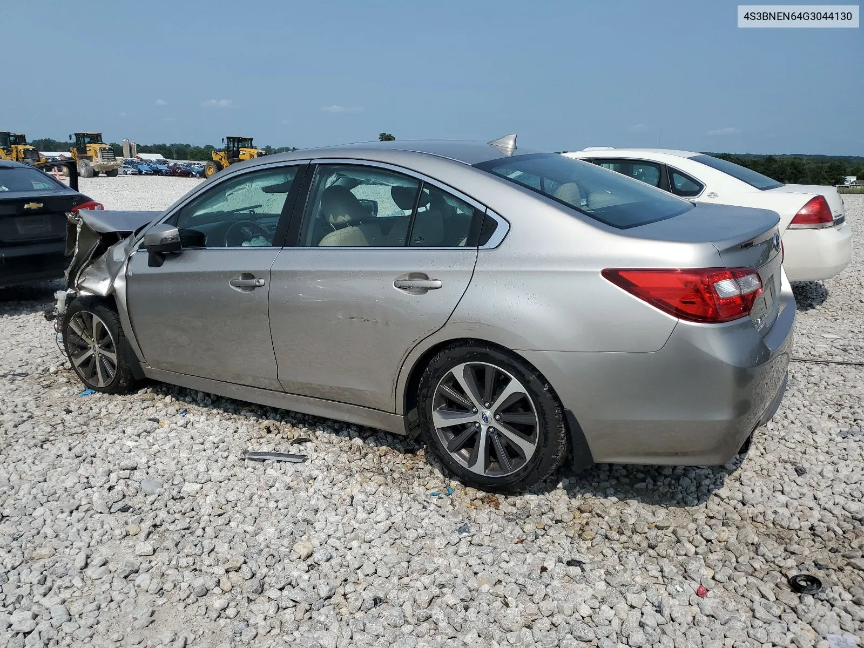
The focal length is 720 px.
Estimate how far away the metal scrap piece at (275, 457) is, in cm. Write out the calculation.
Edges: (244, 455), (307, 458)
True size: about 35.4 cm
Size in the image = sqrt((307 - 244)^2 + (458 - 455)^2) = 63 px
Depth = focal length * true size / size in the image = 720 * 35.4 / 63 = 404.6 cm
